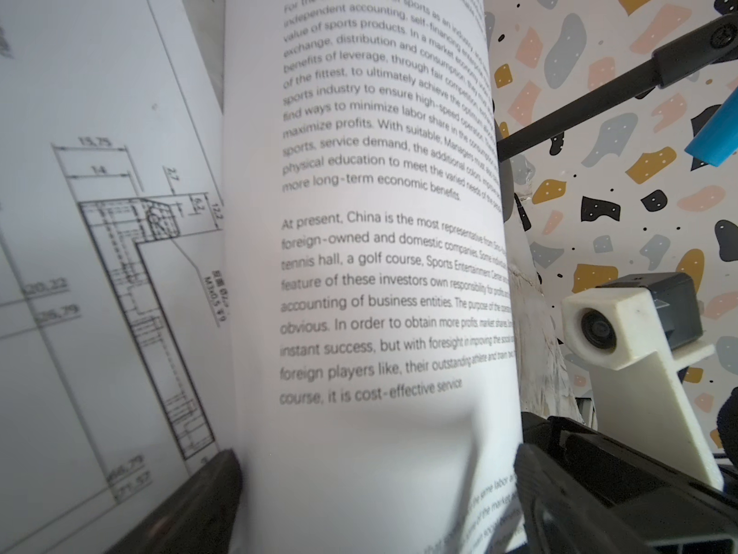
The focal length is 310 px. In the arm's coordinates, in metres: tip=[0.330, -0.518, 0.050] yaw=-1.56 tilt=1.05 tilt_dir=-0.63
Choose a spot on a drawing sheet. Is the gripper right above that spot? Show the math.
Drawing sheet: pixel (85, 358)
Going straight down, the gripper lands at: (310, 455)
Gap right in the image ≈ -0.069 m
Gap up in the image ≈ 0.029 m
Image right, in the arm's axes = (cos(yaw), sin(yaw)) = (cos(-1.56), sin(-1.56)) = (0.011, -1.000)
Image up, in the arm's axes = (-sin(yaw), cos(yaw)) = (1.000, 0.011)
Move = gap right * image right + gap up * image up = -0.069 * (0.011, -1.000) + 0.029 * (1.000, 0.011) = (0.028, 0.069) m
New position = tip + move = (0.330, -0.518) + (0.028, 0.069) = (0.358, -0.449) m
Distance to move = sqrt(0.028^2 + 0.069^2) = 0.074 m
Lined up (within 0.02 m)? 0.074 >= 0.02, so no
